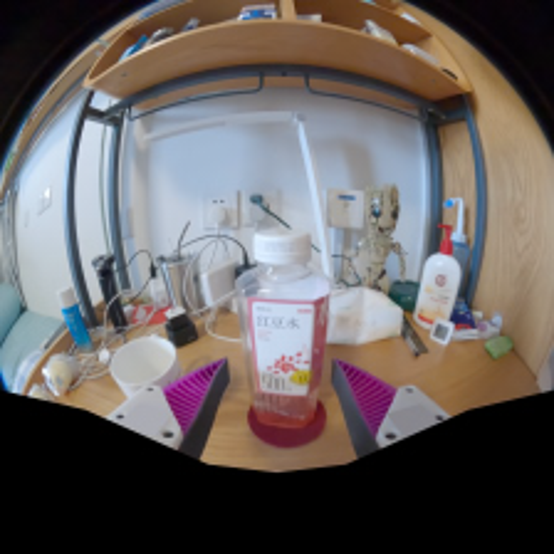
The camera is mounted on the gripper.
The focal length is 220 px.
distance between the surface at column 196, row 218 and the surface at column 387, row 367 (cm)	47.6
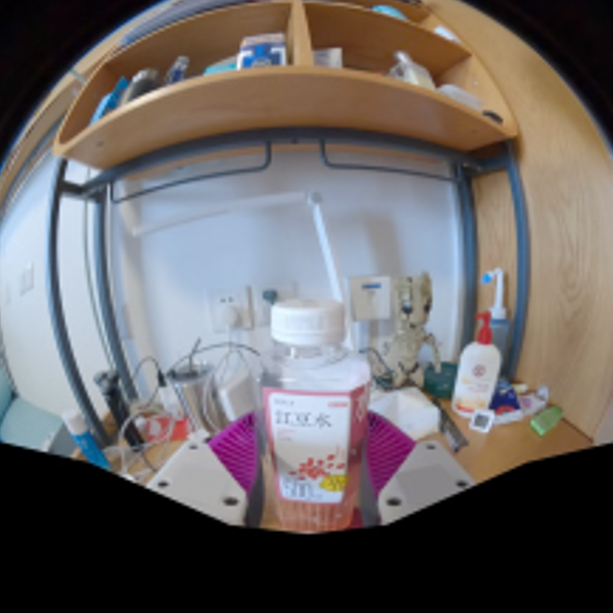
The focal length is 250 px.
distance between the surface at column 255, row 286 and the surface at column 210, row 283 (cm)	9.1
